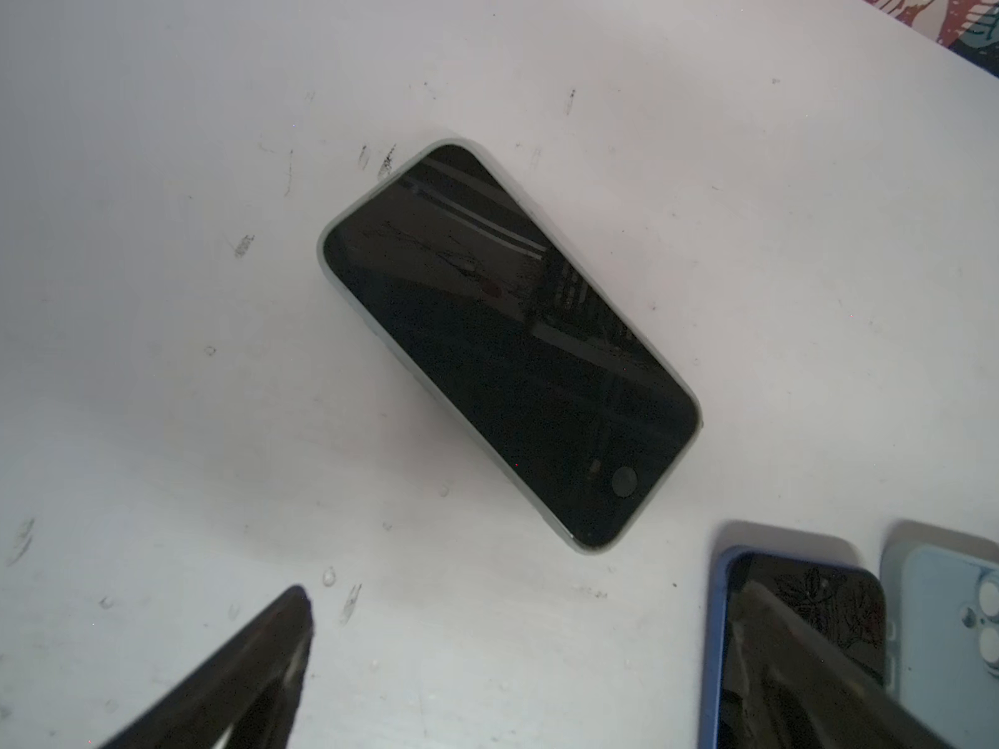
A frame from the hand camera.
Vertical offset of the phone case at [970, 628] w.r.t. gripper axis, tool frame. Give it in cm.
Down 8.9 centimeters
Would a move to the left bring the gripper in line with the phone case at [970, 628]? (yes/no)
No
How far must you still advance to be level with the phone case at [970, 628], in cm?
5.2 centimeters
